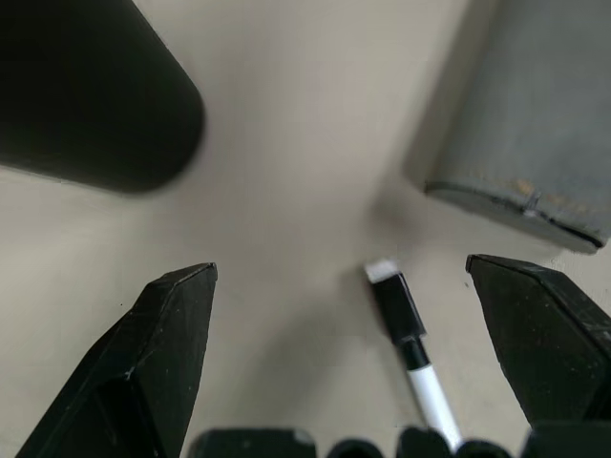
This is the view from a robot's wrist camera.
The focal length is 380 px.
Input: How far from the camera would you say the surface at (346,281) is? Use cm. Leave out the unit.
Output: 14.9
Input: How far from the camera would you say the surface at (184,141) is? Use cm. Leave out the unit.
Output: 15.9
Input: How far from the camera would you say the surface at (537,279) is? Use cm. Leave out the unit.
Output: 7.6
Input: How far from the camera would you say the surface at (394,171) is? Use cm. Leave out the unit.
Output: 15.3
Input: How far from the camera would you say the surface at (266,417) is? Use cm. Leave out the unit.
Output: 14.4
